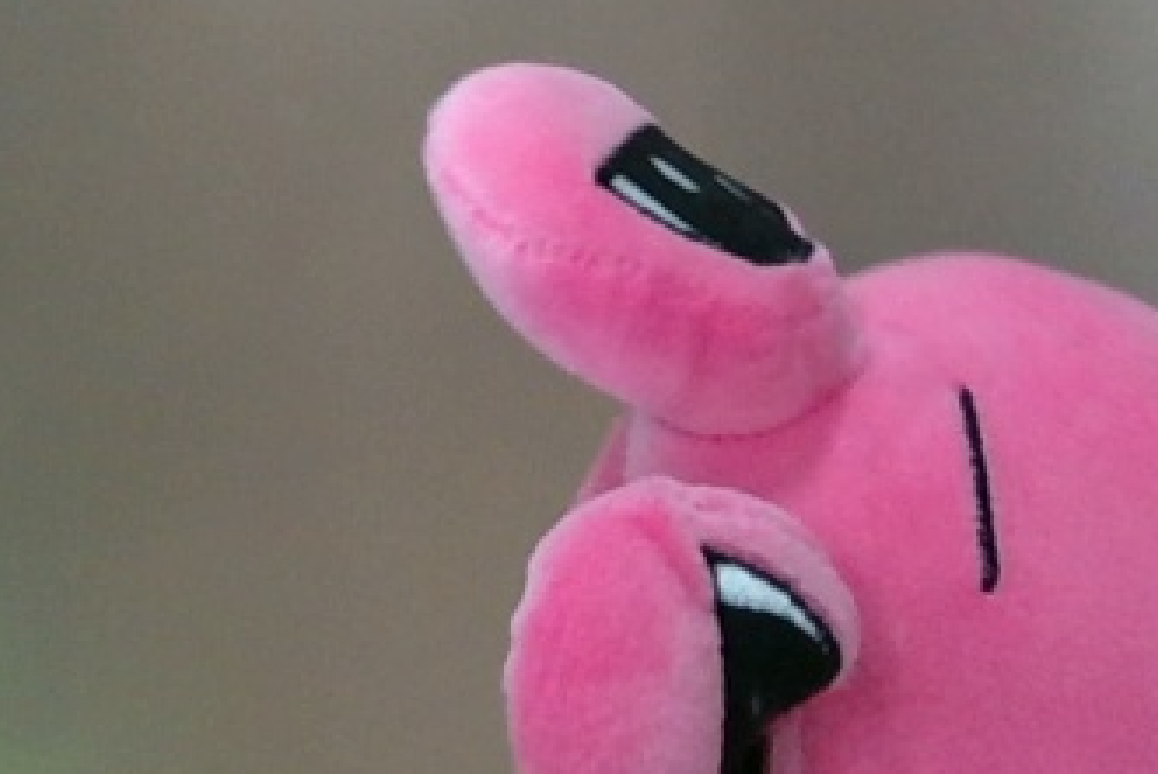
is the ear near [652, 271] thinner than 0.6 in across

no

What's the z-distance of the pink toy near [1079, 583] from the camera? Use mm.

around 169 mm

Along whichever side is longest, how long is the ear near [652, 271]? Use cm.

around 5.9 cm

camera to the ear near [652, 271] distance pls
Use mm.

around 154 mm

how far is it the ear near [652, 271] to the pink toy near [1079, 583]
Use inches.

around 2.6 in

